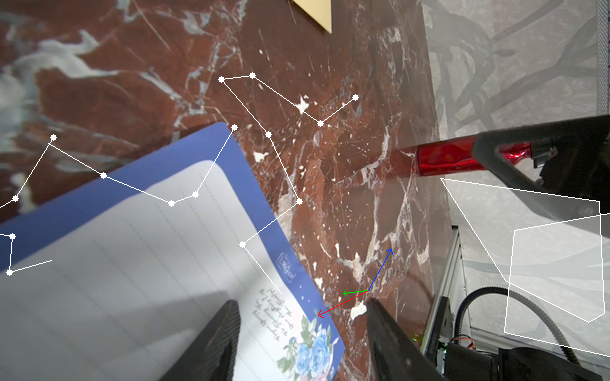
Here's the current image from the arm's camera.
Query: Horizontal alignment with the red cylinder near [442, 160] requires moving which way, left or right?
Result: right
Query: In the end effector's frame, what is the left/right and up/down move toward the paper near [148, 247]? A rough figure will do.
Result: left 6 cm / up 4 cm
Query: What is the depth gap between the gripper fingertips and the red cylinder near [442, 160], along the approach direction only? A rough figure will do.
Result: 23 cm
